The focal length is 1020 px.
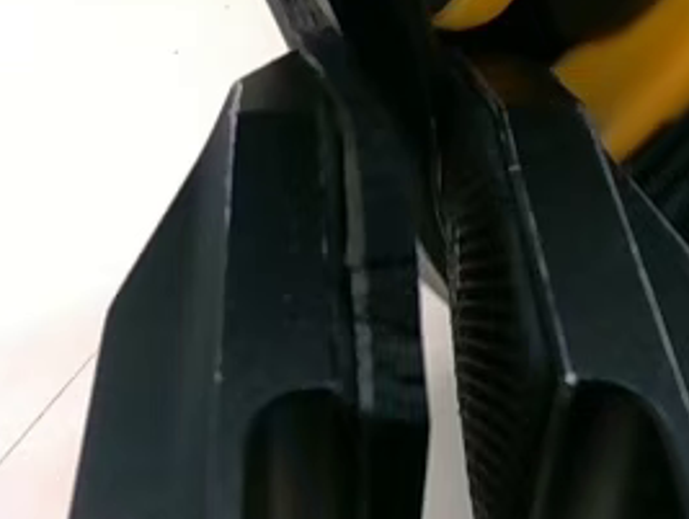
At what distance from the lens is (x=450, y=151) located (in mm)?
79

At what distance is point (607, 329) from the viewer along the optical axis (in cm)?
6.1

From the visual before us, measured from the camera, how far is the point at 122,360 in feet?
0.203

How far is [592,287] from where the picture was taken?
0.206 feet

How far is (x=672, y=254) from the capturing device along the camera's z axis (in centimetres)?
6.6

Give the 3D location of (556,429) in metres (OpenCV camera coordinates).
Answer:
(0.012, 0.010, 0.060)

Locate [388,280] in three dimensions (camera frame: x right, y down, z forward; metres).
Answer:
(0.003, 0.001, 0.065)

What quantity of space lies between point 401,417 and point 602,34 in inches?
2.16

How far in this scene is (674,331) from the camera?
0.204 feet

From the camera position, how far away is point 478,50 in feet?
0.279

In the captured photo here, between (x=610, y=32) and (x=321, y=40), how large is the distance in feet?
0.112

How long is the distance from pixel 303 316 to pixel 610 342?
0.018 m

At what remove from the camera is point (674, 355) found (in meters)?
0.061

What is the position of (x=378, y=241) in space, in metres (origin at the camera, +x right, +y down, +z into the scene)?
(0.002, -0.001, 0.067)

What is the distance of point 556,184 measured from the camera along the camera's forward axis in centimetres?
6.8
